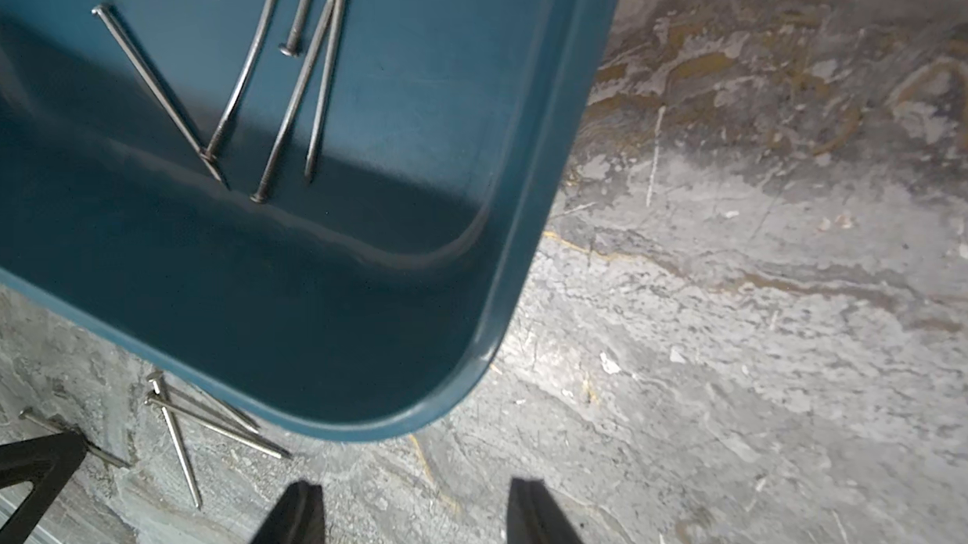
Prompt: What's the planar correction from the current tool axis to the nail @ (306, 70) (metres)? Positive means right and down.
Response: -0.046, -0.046

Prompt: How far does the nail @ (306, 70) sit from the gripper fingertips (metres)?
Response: 0.143

